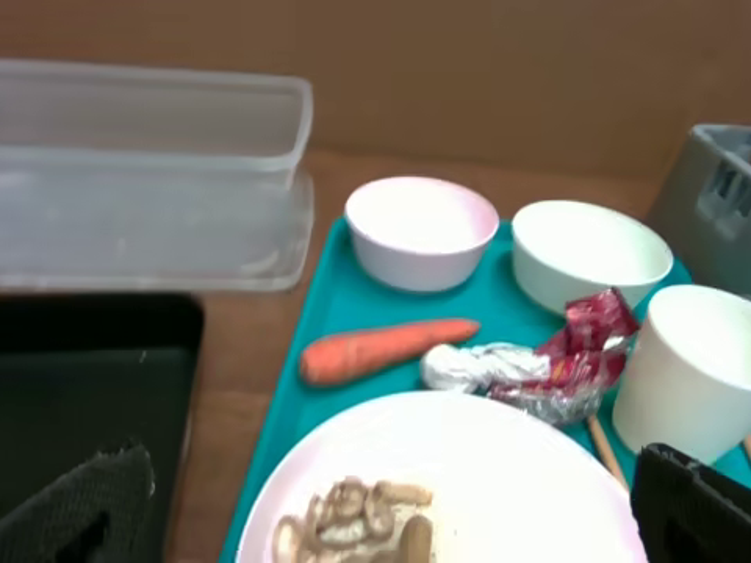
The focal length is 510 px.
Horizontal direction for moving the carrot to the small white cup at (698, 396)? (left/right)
right

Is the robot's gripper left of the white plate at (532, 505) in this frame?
yes

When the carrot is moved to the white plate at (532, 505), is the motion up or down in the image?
down

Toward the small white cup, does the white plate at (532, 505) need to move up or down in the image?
up

